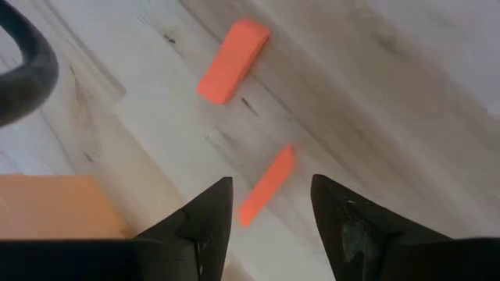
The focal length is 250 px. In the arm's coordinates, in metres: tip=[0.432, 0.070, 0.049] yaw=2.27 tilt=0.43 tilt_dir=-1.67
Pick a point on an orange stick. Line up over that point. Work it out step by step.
Orange stick: at (278, 172)
Going straight down, the gripper lands at: (294, 168)
Error right in the image ≈ -0.011 m
Error up in the image ≈ -0.002 m
Image right, in the arm's axes = (cos(yaw), sin(yaw)) = (cos(2.27), sin(2.27)) = (-0.644, 0.765)
Image up, in the arm's axes = (-sin(yaw), cos(yaw)) = (-0.765, -0.644)
Move = error right × image right + error up × image up = -0.011 × (-0.644, 0.765) + (-0.002) × (-0.765, -0.644) = (0.009, -0.007) m
Goal = tip + move = (0.432, 0.070) + (0.009, -0.007) = (0.441, 0.063) m
Length of the move = √(0.009² + (-0.007)²) = 0.011 m
Lined up before moving (within 0.02 m)? 0.011 < 0.02, so yes
